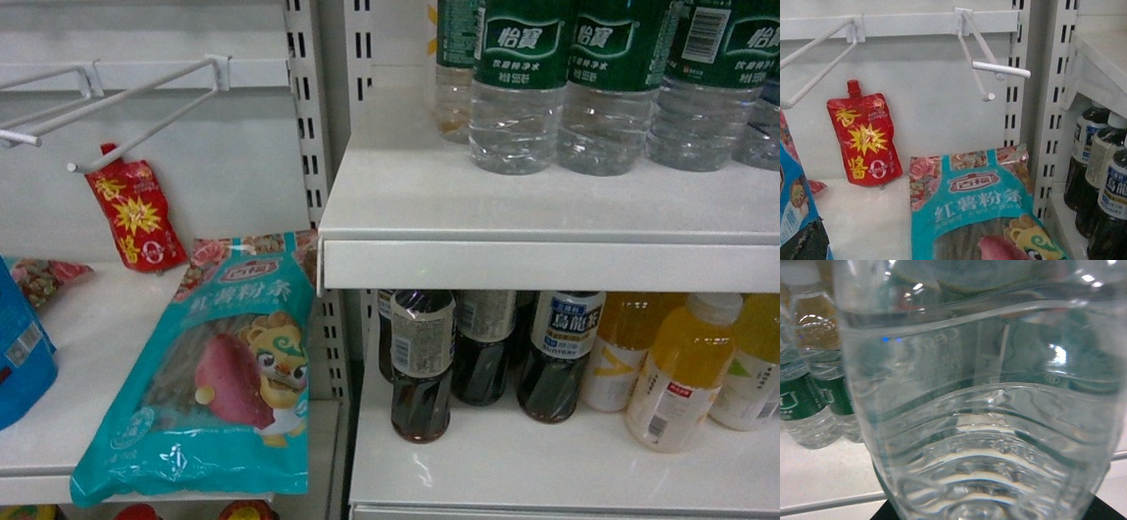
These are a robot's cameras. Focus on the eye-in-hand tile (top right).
- Looking at the picture, what's the actual width of the red pouch @ <863, 139>? No need to be exact.
- Approximately 9 centimeters
- Tell me the distance from the viewpoint to the red pouch @ <863, 139>. No need to be exact.
- Approximately 64 centimeters
- How much length does the red pouch @ <863, 139> have? No need to be exact.
- Approximately 18 centimeters
